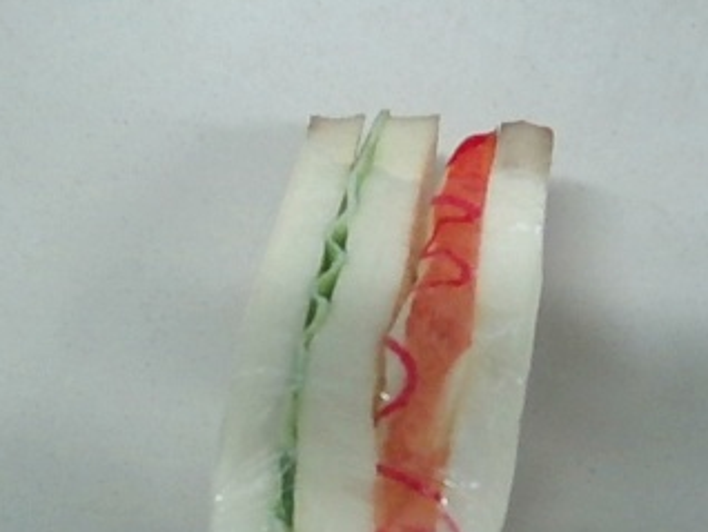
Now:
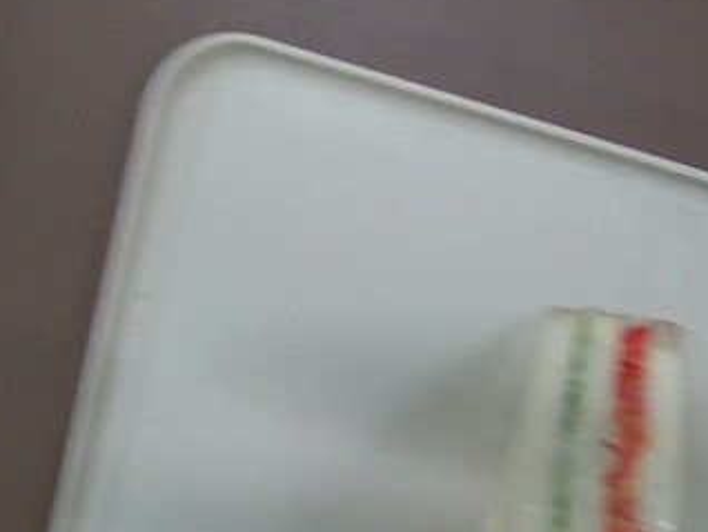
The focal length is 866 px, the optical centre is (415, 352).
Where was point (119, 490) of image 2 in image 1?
out of view
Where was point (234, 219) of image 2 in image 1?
out of view
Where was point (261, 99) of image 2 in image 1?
out of view
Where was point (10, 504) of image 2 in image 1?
out of view
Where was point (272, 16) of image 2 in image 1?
out of view
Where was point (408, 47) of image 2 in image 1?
out of view
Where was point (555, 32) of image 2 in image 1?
out of view
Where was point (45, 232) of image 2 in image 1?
out of view
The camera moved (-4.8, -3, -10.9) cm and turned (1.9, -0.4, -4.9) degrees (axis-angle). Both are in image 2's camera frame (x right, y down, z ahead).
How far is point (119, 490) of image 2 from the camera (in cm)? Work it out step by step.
In image 1: out of view, so can't triangulate
Depth by eye ≈ 35.0 cm
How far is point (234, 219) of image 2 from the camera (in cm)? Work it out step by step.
In image 1: out of view, so can't triangulate
Depth by eye ≈ 32.5 cm
